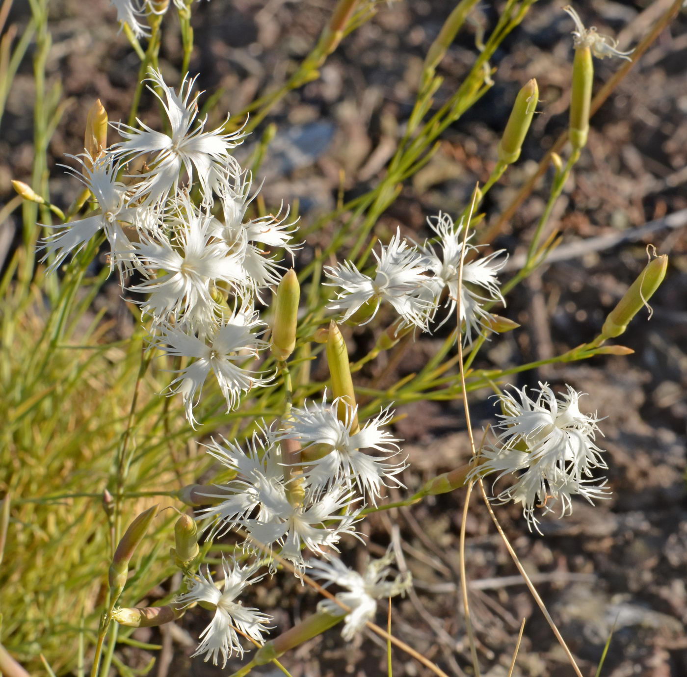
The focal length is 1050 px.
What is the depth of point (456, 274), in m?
0.224
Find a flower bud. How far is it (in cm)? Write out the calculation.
Pixel: (341, 375)
Edge pixels: (332, 320), (353, 431)
Span in the image = sqrt((353 - 332)^2 + (431 - 320)^2) = 113 px
Real span: about 2.2 cm
Distance = focal length * real span / span in the image = 1050 * 2.2 / 113 = 20.4 cm
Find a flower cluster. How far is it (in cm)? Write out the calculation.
Pixel: (183, 243)
Edge pixels: (150, 73), (235, 405)
Span in the image = sqrt((235 - 150)^2 + (405 - 73)^2) = 343 px
Real span: about 6.5 cm
Distance = focal length * real span / span in the image = 1050 * 6.5 / 343 = 19.9 cm
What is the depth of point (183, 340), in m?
0.192
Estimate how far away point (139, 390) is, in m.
0.327
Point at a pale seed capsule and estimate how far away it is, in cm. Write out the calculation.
Pixel: (581, 97)
Edge pixels: (577, 149), (584, 46)
Span in the image = sqrt((584 - 577)^2 + (149 - 46)^2) = 103 px
Real span: about 2.4 cm
Distance = focal length * real span / span in the image = 1050 * 2.4 / 103 = 24.5 cm
